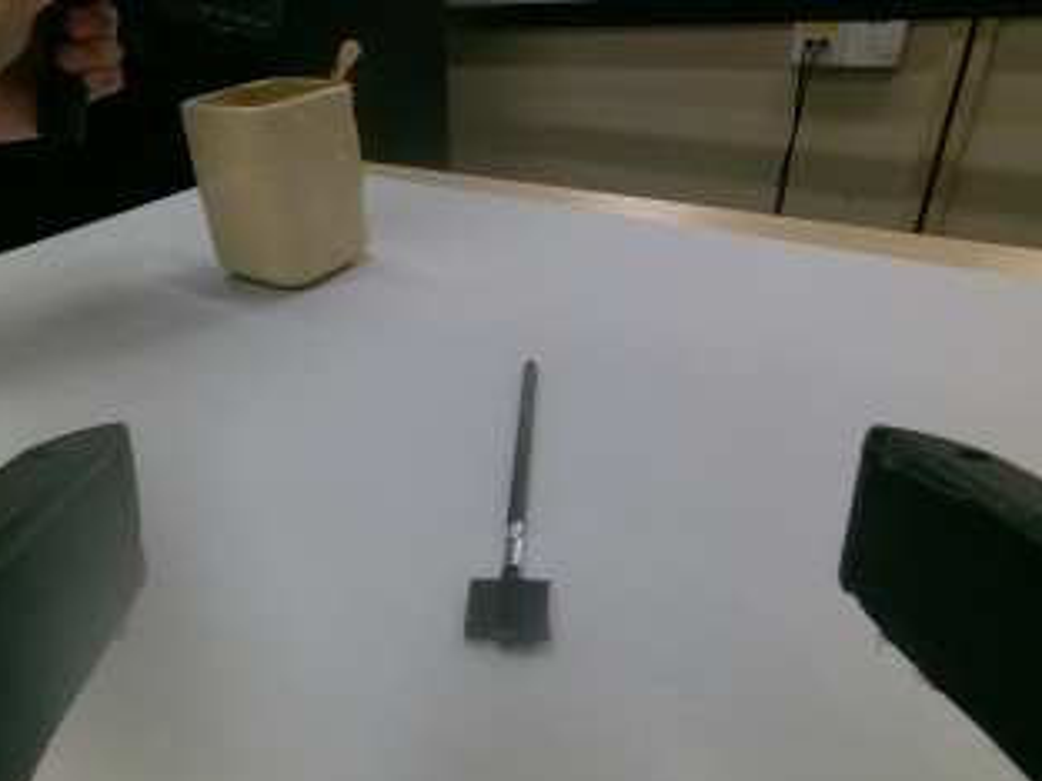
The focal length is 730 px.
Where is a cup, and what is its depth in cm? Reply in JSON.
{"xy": [278, 181], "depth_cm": 40.9}
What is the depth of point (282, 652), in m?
0.22
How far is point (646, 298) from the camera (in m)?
0.39
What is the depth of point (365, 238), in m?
0.47
